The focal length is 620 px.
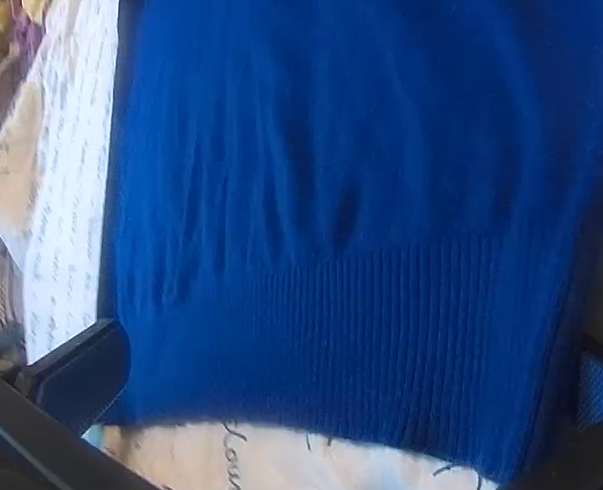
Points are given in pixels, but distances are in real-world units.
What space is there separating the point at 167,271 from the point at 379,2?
0.197m

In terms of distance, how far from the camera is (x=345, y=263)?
21.4 cm

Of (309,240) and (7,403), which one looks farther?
(309,240)

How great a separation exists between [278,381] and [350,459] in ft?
0.147

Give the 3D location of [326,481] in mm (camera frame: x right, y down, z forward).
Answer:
(8, 88, 220)

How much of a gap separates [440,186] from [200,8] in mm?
254

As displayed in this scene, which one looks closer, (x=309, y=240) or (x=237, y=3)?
(x=309, y=240)

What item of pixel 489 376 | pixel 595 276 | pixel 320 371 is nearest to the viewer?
pixel 595 276

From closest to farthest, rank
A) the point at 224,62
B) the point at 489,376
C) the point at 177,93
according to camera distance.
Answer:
1. the point at 489,376
2. the point at 224,62
3. the point at 177,93

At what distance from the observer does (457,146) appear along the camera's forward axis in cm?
17.7

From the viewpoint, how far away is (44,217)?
0.692 meters

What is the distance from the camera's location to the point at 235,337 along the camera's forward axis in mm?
272

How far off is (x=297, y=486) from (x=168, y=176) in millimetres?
203

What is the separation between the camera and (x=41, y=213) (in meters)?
0.708

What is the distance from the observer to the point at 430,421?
174 mm

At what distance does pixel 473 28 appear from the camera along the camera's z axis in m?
0.174

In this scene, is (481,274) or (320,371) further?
(320,371)

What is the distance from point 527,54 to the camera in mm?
157

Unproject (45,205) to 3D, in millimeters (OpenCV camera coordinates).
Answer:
(-306, -42, 704)

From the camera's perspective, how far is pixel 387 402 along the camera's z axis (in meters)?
0.188

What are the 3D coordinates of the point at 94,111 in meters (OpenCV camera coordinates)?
(-0.205, -0.128, 0.584)

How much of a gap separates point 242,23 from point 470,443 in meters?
0.239

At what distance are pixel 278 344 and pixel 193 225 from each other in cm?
10.8
